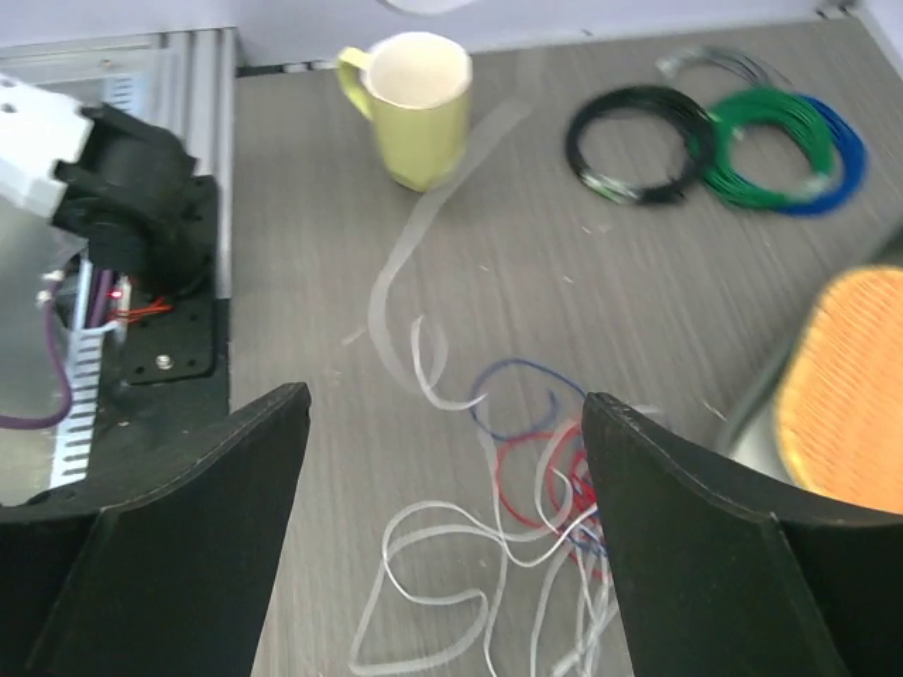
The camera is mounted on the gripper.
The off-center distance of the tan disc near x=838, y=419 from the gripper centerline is 25.0 centimeters to the right.
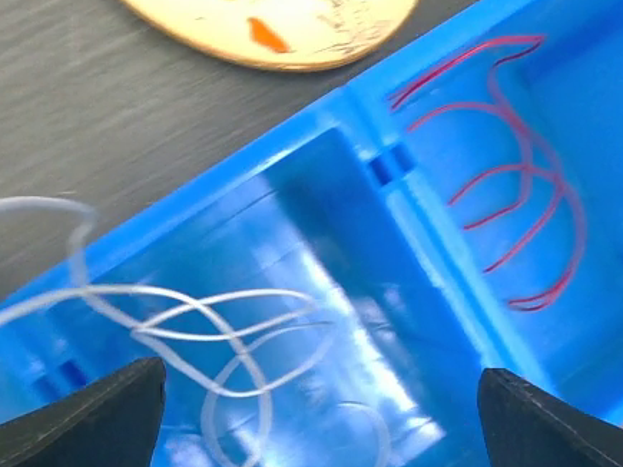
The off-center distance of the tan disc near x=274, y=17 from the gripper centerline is 2.8 centimeters to the left.
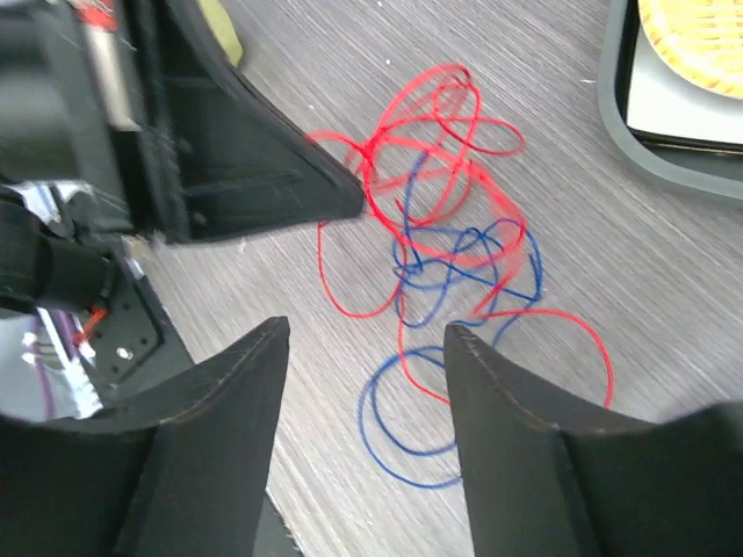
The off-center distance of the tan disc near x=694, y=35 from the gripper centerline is 15.5 centimeters to the right.
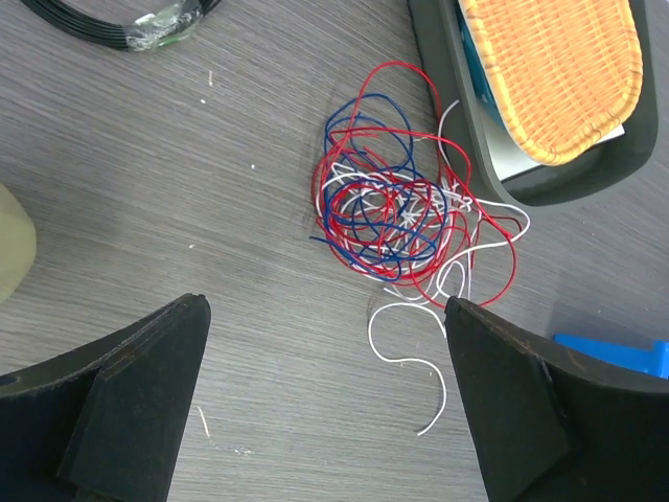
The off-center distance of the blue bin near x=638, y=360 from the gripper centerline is 27.0 centimeters to the right.
